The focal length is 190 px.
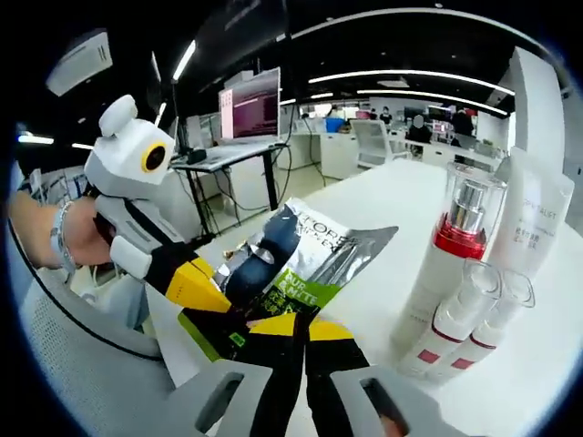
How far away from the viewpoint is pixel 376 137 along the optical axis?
1.630m

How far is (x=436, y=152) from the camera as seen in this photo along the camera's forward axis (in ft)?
5.541

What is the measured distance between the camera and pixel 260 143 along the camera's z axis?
55.3cm

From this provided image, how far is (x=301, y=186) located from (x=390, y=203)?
233.0cm

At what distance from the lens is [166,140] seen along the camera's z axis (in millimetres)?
117

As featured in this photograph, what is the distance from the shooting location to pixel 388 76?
3.150m

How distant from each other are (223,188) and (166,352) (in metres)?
1.855

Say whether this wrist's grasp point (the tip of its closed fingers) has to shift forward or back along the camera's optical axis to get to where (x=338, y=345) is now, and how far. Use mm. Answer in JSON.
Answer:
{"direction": "back", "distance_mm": 55}

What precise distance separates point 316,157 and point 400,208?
10.594ft

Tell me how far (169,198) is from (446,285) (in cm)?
169.1

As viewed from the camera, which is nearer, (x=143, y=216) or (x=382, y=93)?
(x=143, y=216)

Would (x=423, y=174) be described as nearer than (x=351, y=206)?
No

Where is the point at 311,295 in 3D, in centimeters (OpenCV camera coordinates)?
(0.6, 4.9, 13.3)

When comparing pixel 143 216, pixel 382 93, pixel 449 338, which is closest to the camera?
pixel 449 338

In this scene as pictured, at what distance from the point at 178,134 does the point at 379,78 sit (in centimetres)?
473.4

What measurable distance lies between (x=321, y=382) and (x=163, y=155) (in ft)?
0.604

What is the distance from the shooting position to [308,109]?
4.371m

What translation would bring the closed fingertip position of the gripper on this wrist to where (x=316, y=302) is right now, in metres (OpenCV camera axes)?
(-0.002, -0.002, 0.003)

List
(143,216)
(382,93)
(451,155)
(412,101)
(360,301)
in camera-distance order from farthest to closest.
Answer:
(382,93) > (412,101) > (451,155) > (360,301) > (143,216)

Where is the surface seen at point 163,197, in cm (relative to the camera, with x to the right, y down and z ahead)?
(-112.7, -24.5, 123.3)

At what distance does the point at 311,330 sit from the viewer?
87 millimetres

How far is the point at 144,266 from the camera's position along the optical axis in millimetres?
91

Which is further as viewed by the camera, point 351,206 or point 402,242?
point 351,206

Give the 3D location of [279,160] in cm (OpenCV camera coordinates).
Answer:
(-43.2, -117.2, 321.5)

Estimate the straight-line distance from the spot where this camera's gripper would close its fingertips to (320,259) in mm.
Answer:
37

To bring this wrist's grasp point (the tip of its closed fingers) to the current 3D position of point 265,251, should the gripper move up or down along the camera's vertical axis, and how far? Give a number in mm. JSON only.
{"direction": "up", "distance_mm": 35}

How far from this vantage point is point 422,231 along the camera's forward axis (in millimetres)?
313
